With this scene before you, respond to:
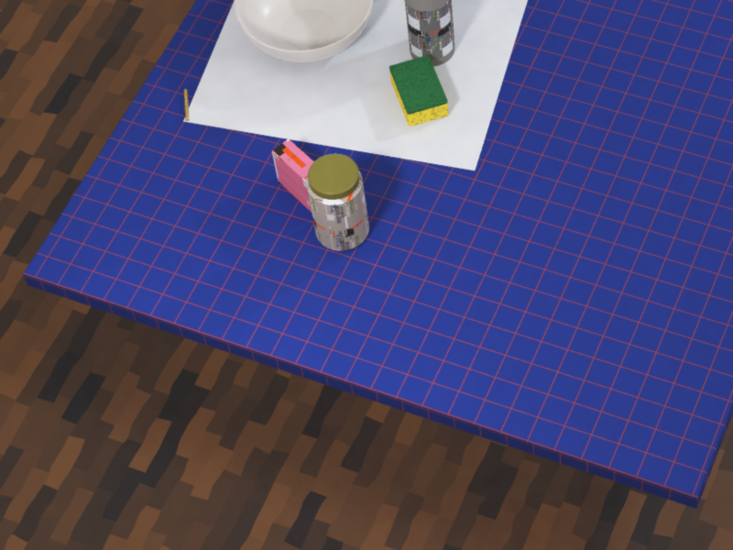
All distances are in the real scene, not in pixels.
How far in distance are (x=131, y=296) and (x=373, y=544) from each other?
90.3cm

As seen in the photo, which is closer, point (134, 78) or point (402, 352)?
point (402, 352)

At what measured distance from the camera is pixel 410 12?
259.6 cm

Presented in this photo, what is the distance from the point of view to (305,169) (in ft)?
8.203

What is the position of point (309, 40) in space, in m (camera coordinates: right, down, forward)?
(-0.081, -0.332, 2.713)

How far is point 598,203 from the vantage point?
2.513 metres

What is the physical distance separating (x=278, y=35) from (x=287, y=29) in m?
0.017

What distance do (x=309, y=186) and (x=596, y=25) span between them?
528 millimetres

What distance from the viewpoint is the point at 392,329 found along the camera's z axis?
242.9 centimetres

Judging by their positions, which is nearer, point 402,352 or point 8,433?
point 402,352

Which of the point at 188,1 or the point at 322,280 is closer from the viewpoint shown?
the point at 322,280

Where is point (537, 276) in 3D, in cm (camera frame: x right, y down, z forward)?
(21.9, 0.2, 245.6)

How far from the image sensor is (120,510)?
3.304m

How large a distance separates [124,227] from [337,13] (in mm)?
456

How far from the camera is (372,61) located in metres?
2.686

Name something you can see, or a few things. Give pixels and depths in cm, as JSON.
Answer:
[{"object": "jar", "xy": [337, 202], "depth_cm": 241.6}]

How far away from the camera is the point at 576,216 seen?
2.504 metres

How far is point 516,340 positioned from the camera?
240.4 centimetres
